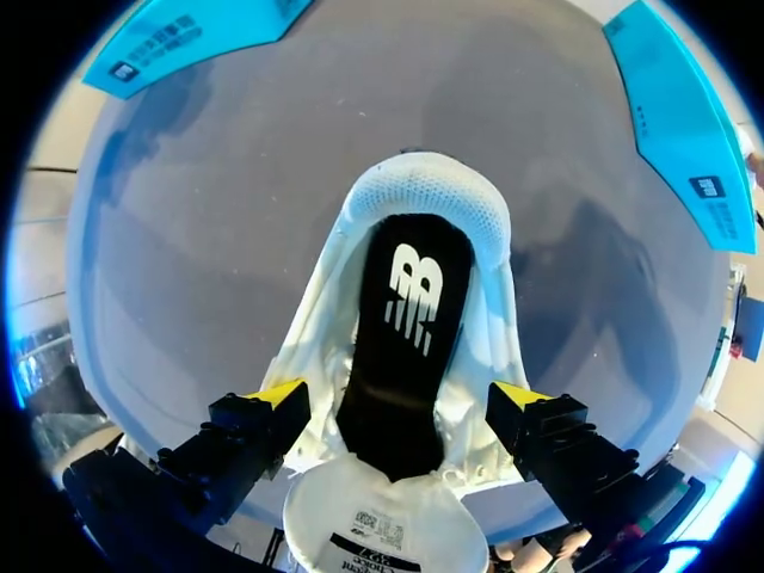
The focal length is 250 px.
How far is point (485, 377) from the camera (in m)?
0.11
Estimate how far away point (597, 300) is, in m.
0.18
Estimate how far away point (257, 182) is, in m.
0.16
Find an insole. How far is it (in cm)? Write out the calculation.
Pixel: (414, 283)
Opposite edges: (355, 339), (450, 353)
Apparent span = sqrt((450 - 355)^2 + (353 - 339)^2) = 96 px
Real span: about 5.6 cm
Distance from the camera = focal length * real span / apparent span = 250 * 5.6 / 96 = 14.6 cm
